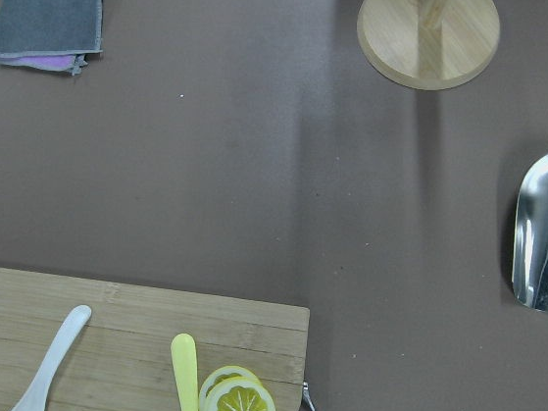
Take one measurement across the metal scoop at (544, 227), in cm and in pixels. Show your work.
Actual span ≈ 13.7 cm
Opposite edges: (544, 157), (544, 310)
Span in pixels = 310 - 157 = 153 px
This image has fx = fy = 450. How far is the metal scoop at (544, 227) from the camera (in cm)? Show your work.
Depth = focal length · actual span / span in pixels = 450 · 13.7 / 153 = 40.3 cm
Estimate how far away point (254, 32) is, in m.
0.511
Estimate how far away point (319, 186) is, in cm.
45.7
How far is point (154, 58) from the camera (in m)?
0.511
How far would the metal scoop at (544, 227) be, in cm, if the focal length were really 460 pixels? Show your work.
Depth = focal length · actual span / span in pixels = 460 · 13.7 / 153 = 41.2 cm
